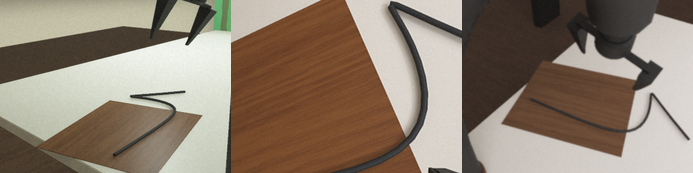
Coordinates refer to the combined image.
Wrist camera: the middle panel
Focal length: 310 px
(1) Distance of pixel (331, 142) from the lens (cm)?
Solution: 31.9 cm
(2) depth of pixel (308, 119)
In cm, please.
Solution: 32.9 cm
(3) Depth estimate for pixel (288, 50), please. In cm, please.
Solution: 35.2 cm
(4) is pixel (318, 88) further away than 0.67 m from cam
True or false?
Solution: false
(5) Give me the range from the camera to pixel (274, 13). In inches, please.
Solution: 14.4 in
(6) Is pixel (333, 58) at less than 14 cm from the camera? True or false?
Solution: false
